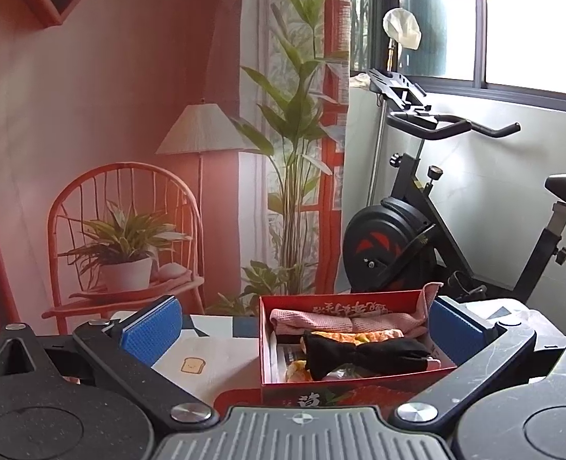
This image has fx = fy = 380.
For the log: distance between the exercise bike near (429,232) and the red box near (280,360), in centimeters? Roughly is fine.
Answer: 90 centimeters.
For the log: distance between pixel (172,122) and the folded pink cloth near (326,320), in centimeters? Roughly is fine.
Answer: 60 centimeters.
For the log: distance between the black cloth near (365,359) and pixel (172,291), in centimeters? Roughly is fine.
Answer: 66 centimeters.
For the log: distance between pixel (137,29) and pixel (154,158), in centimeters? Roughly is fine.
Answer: 32 centimeters.
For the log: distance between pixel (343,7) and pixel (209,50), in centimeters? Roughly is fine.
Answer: 48 centimeters.
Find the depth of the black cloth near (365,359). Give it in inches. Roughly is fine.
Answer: 21 inches.
